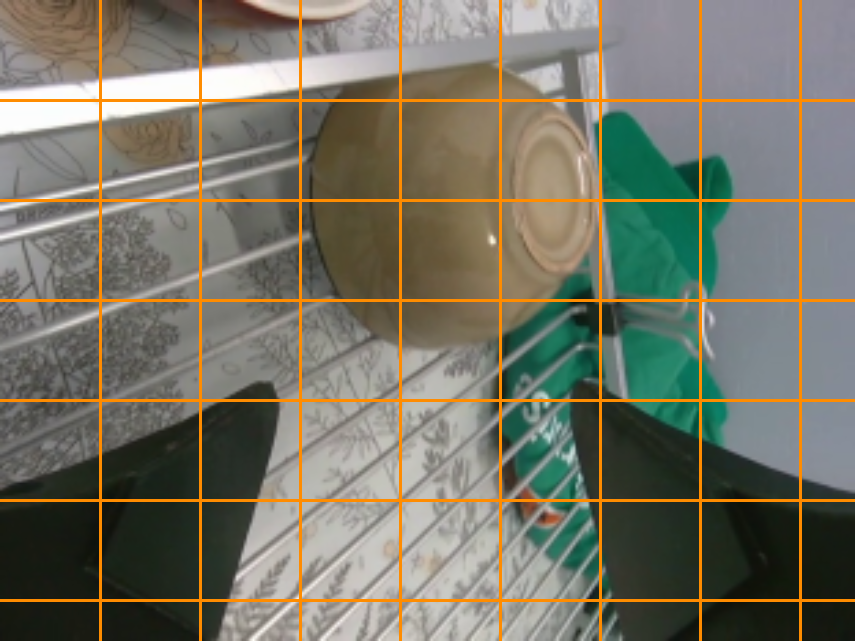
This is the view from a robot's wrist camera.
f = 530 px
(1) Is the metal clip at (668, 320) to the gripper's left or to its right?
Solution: right
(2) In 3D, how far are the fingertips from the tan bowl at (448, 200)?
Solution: about 5.6 centimeters
